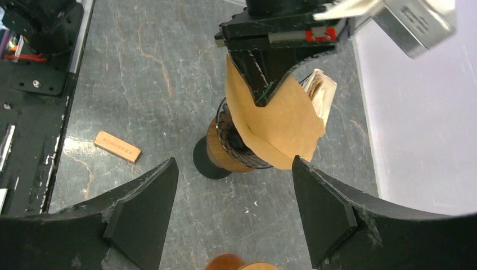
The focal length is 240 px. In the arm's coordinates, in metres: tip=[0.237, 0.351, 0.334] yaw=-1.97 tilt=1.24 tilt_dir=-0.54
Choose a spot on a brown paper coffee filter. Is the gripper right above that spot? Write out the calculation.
Brown paper coffee filter: pixel (280, 127)
Where the gripper would land: (167, 198)
Gap right in the image ~ 0.076 m
Gap up in the image ~ 0.056 m
Image right, in the arm's axes = (cos(yaw), sin(yaw)) = (cos(-1.97), sin(-1.97)) = (-0.389, -0.921)
Image up, in the arm's axes = (-sin(yaw), cos(yaw)) = (0.921, -0.389)
Move = gap right * image right + gap up * image up = 0.076 * (-0.389, -0.921) + 0.056 * (0.921, -0.389) = (0.022, -0.092) m
Goal = tip + move = (0.237, 0.351) + (0.022, -0.092) = (0.259, 0.259) m
Distance to move = sqrt(0.022**2 + (-0.092)**2) = 0.095 m
Lined up (within 0.02 m)? 0.095 >= 0.02, so no
